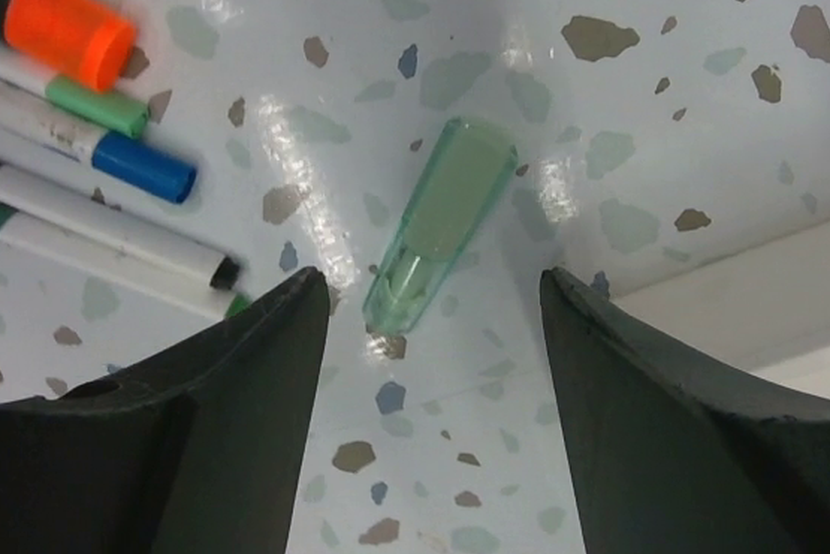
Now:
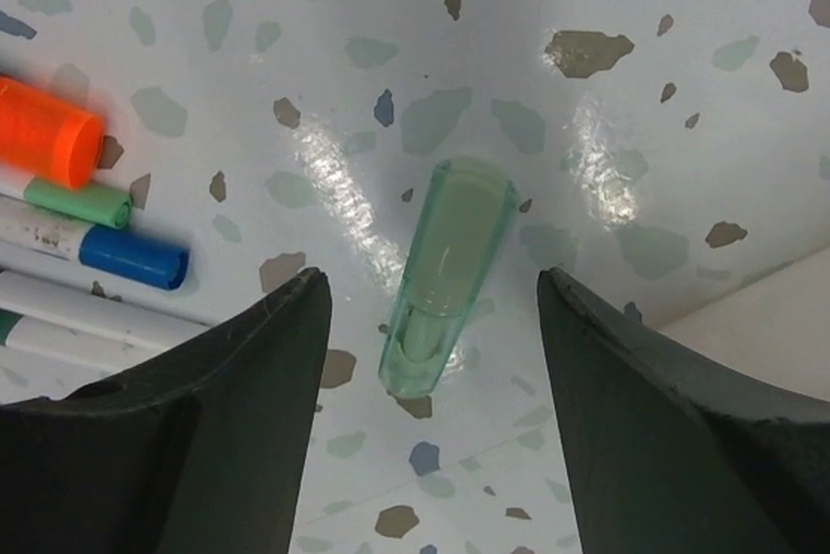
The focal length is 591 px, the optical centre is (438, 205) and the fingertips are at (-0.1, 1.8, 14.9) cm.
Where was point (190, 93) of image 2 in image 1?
[225, 18]
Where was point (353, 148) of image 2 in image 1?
[372, 94]
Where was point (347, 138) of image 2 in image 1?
[369, 84]
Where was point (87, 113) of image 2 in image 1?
[120, 20]
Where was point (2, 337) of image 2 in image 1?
out of view
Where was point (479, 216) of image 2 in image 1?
[481, 173]
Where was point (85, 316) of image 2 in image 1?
[83, 220]
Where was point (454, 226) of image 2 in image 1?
[457, 178]
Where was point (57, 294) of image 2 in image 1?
[56, 195]
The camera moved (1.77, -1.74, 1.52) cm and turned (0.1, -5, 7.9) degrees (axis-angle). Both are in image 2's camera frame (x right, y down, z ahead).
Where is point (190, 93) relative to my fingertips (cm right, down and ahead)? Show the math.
In image 1: (225, 18)
Lens distortion: small
Corrected for the turn = (225, 18) rotated by (-0.1, 5, -7.9) degrees = (259, 51)
Shift in x = 259 - 190 = 69 px
Pixels from centre = 259 - 438 = -179 px
Depth = (focal length * move right - pixels from centre * move ahead) / shift = (591 * 1.77 - (-179) * 1.52) / 69 = (1046.07 - (-272.08)) / 69 = 1318.15 / 69 = 19.1 cm
Right of the camera = (x - centre x) * depth / focal length = (190 - 438) * 19.1 / 591 = -8.0 cm
Down from the camera = (y - centre y) * depth / focal length = (93 - 205) * 19.1 / 591 = -3.6 cm
From the fingertips = (right, down, depth) - fingertips = (-8.0, -3.6, 19.1) - (-0.1, 1.8, 14.9) = (-7.9, -5.4, 4.2) cm
Would closing now pinch that exact spot? no
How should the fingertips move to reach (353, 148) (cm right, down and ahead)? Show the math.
In image 1: (372, 94)
Lens distortion: small
Corrected for the turn = (372, 94) rotated by (-0.1, 5, -7.9) degrees = (409, 102)
Shift in x = 409 - 353 = 56 px
Pixels from centre = 409 - 438 = -29 px
Depth = (focal length * move right - pixels from centre * move ahead) / shift = (591 * 1.77 - (-29) * 1.52) / 56 = (1046.07 - (-44.08)) / 56 = 1090.15 / 56 = 19.5 cm
Right of the camera = (x - centre x) * depth / focal length = (353 - 438) * 19.5 / 591 = -2.8 cm
Down from the camera = (y - centre y) * depth / focal length = (148 - 205) * 19.5 / 591 = -1.9 cm
From the fingertips = (right, down, depth) - fingertips = (-2.8, -1.9, 19.5) - (-0.1, 1.8, 14.9) = (-2.7, -3.7, 4.6) cm
Would closing now pinch that exact spot? no
